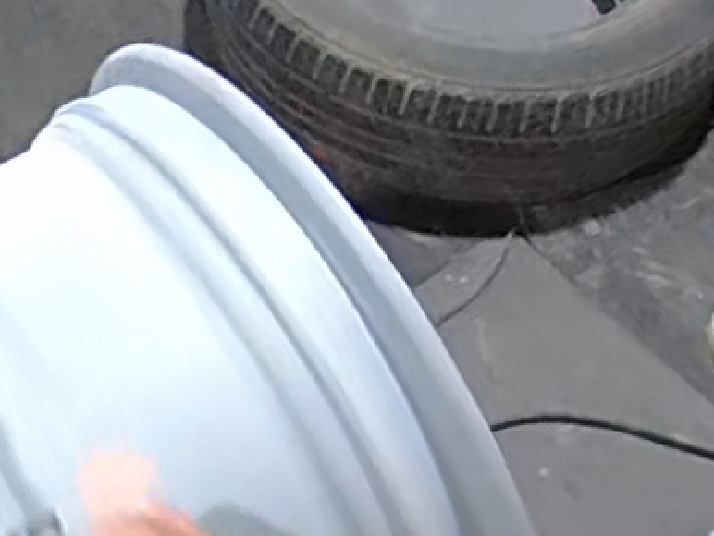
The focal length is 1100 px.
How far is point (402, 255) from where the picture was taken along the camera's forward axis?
1.01 metres

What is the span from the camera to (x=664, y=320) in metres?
1.00

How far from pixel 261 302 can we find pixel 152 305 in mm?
48

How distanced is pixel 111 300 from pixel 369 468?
131 mm

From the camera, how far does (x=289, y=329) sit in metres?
0.46

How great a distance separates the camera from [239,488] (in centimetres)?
44.7

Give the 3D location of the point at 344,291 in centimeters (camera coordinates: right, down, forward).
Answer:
(-0.5, 1.0, 46.9)

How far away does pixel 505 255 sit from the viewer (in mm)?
1025

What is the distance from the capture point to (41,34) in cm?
111.2

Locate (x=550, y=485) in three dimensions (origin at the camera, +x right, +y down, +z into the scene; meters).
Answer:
(0.151, 0.169, 0.873)

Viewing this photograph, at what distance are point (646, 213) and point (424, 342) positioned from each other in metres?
0.65

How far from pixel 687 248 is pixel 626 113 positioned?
15.5cm

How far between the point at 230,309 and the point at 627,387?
22.71 inches

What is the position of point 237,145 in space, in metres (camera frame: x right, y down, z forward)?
(-0.055, -0.056, 0.498)

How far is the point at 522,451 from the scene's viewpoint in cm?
90.1

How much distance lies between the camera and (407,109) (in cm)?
94.8

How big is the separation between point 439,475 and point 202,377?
108mm

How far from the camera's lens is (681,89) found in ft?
3.21
